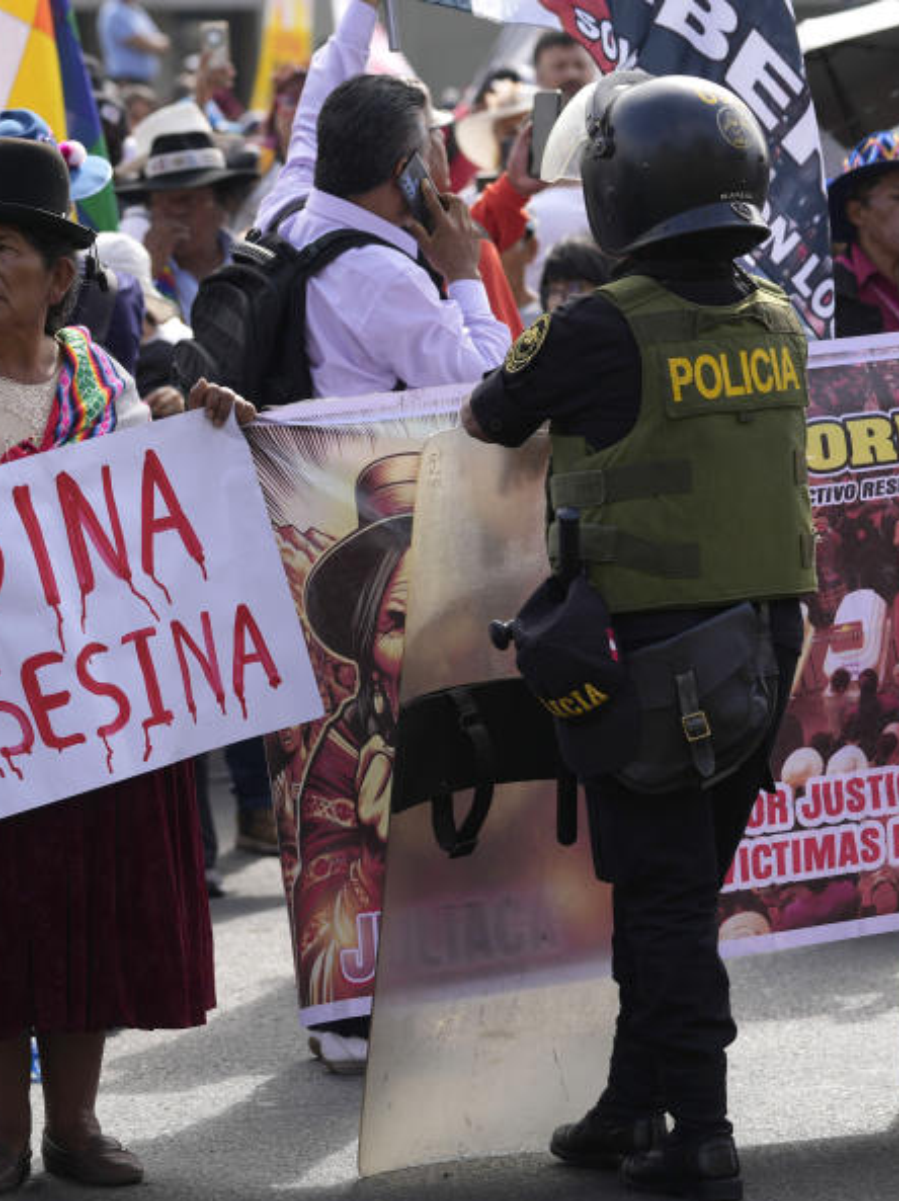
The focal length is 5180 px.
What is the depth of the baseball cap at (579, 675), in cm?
912.5
